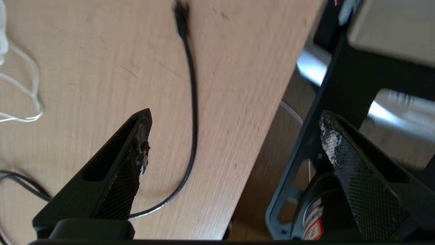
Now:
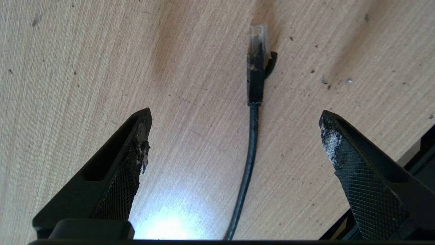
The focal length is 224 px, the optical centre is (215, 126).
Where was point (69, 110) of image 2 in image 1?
[103, 56]
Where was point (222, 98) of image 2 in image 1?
[175, 35]
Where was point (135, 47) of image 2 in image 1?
[130, 13]
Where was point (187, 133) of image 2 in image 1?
[160, 62]
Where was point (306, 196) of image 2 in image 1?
[242, 103]
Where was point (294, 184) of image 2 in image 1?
[231, 94]
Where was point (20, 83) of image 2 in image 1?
[83, 43]
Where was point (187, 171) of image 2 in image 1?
[164, 90]
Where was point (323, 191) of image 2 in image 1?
[253, 98]
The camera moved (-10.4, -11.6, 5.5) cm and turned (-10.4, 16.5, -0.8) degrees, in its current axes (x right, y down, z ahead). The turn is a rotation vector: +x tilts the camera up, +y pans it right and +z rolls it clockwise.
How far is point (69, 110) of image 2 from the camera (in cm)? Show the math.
Same point in image 1: (103, 56)
Lens distortion: small
Corrected for the turn = (103, 56) rotated by (10.4, -16.5, 0.8) degrees = (-10, -19)
Disparity in y = -19 - 110 = -129 px
Pixels from centre = -19 - 126 = -145 px
Depth = (focal length · move down - pixels from centre · move ahead) / disparity = (224 · (-11.6) - (-145) · 5.5) / (-129) = (-2598.4 - (-797.5)) / (-129) = -1800.9 / (-129) = 14.0 cm
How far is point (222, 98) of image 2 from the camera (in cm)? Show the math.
Same point in image 1: (175, 35)
Lens distortion: small
Corrected for the turn = (175, 35) rotated by (10.4, -16.5, 0.8) degrees = (96, -32)
Disparity in y = -32 - 98 = -130 px
Pixels from centre = -32 - 126 = -158 px
Depth = (focal length · move down - pixels from centre · move ahead) / disparity = (224 · (-11.6) - (-158) · 5.5) / (-130) = (-2598.4 - (-869)) / (-130) = -1729.4 / (-130) = 13.3 cm
